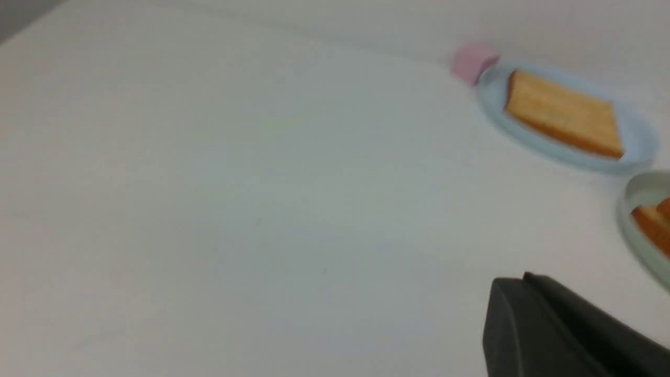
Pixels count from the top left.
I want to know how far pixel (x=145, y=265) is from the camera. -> From the viewpoint of this photo, pixel (x=145, y=265) is 0.268 m away.
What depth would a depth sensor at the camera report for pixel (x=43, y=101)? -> The scene depth at pixel (x=43, y=101) is 0.372 m.
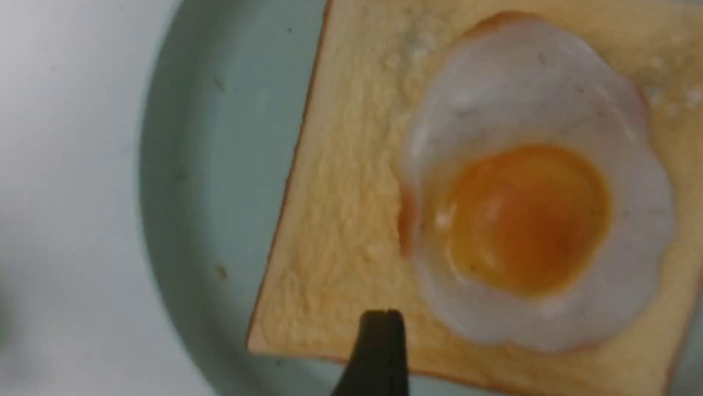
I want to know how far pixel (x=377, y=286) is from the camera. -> From the viewpoint of this photo, pixel (x=377, y=286) is 0.173 m away.
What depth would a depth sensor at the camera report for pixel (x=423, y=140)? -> The scene depth at pixel (x=423, y=140) is 0.165 m.
